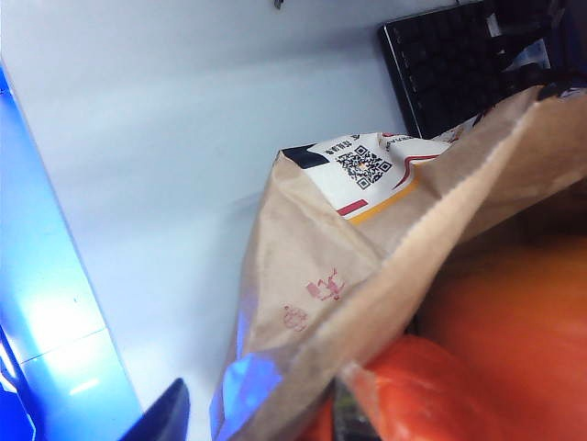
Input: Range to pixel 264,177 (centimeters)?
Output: Somewhere near 34.1 centimetres.
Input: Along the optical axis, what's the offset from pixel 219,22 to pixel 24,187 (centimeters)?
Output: Around 52.7 centimetres deeper.
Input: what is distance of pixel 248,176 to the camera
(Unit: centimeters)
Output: It's roughly 33.4 centimetres from the lens.
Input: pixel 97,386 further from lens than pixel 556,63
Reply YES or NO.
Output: YES.
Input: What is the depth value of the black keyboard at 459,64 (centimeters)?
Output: That's 41.2 centimetres.
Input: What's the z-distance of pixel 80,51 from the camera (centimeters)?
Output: It's about 28.0 centimetres away.
